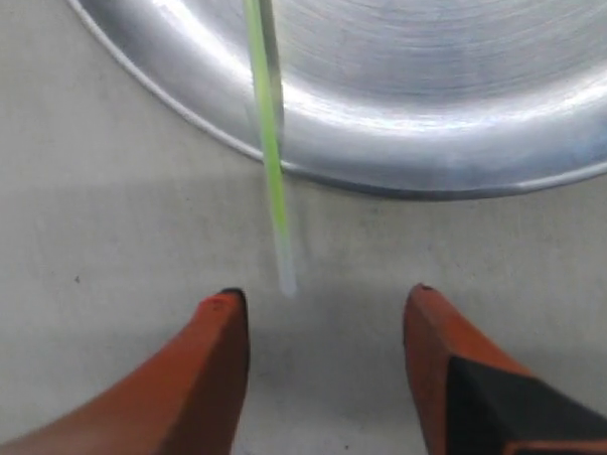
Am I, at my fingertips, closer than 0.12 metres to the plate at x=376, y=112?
Yes.

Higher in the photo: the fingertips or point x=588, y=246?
Point x=588, y=246.

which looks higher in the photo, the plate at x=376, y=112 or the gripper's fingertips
The plate at x=376, y=112.

